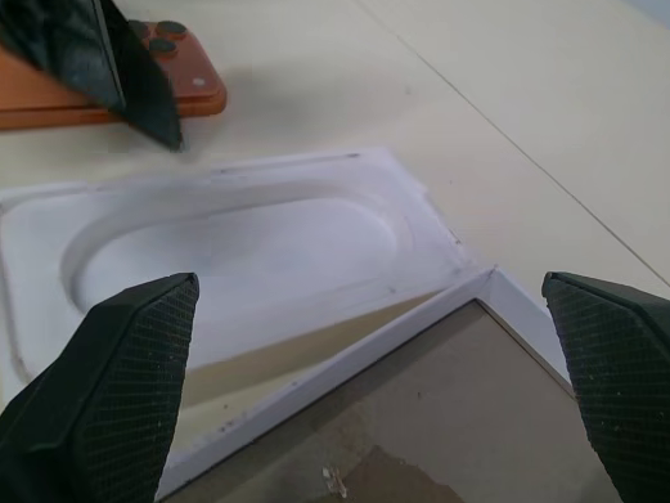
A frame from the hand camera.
[request] From where this photo was taken, how far away is the insert at <232, 250>? Measure in centimeters. A rough figure will do. Format: JSON
[reply] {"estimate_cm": 19}
[request] Would the spot at pixel <563, 161> be farther from the viewpoint than the spot at pixel <440, 291>? Format: JSON
[reply] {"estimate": true}
[request] The spot at pixel <325, 98> is how far from the camera? Measure in centimeters. A rough figure will do. Format: JSON
[reply] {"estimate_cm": 28}
